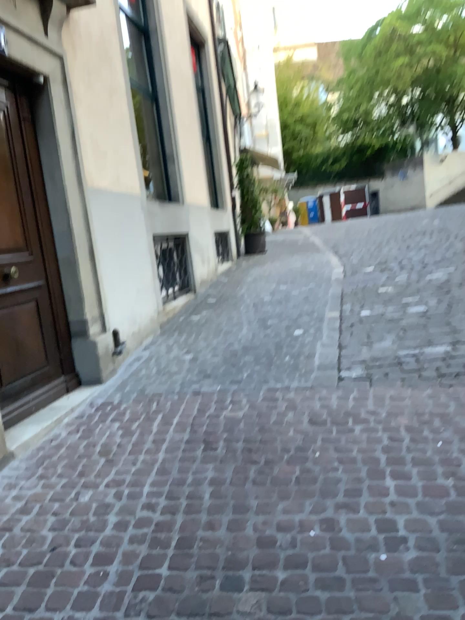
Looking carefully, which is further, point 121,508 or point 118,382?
point 118,382

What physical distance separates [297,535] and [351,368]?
71.7 inches

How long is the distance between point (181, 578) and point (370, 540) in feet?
2.26

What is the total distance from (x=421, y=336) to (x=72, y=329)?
8.89 ft

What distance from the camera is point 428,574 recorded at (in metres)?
1.68

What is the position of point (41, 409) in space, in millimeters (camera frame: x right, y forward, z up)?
(-1263, 3436, -704)

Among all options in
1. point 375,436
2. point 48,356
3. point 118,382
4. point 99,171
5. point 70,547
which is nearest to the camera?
point 70,547

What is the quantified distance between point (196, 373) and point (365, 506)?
2096mm

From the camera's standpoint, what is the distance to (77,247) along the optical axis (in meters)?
4.02

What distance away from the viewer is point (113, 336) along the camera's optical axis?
434 centimetres

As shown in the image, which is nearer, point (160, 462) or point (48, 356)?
point (160, 462)

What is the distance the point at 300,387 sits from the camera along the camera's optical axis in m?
3.43

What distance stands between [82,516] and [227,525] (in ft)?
2.18

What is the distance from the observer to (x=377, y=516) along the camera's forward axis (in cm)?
200

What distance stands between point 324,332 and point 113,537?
2.88 m

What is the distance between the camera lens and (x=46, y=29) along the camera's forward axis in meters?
3.75

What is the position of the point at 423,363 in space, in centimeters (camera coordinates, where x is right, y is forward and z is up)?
(130, 351, -41)

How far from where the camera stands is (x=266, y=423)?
294 centimetres

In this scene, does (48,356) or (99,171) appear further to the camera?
(99,171)

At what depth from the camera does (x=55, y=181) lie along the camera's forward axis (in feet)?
12.7

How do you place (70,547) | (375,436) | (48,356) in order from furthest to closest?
(48,356) > (375,436) > (70,547)

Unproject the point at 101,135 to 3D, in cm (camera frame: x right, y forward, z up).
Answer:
(-112, 446, 144)

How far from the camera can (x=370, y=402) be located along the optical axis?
3021 millimetres
